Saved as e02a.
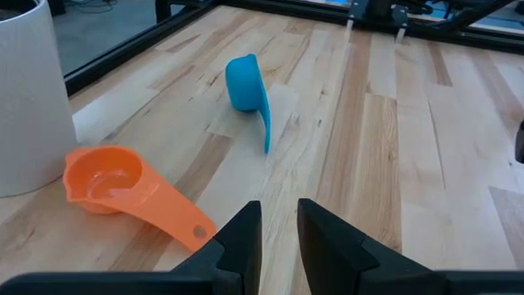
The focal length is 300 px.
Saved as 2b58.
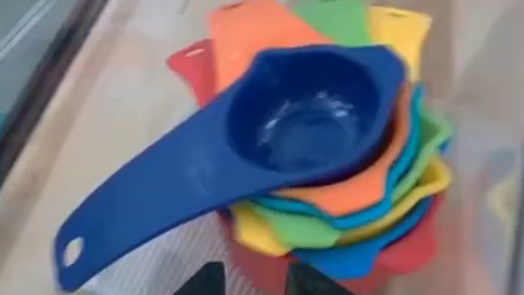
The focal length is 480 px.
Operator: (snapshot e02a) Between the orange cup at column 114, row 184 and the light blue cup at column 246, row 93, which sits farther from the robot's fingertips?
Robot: the light blue cup
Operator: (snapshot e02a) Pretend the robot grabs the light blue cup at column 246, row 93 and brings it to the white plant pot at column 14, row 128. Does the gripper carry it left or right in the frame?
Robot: left
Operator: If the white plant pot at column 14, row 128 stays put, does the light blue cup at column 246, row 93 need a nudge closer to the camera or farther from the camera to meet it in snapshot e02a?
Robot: closer
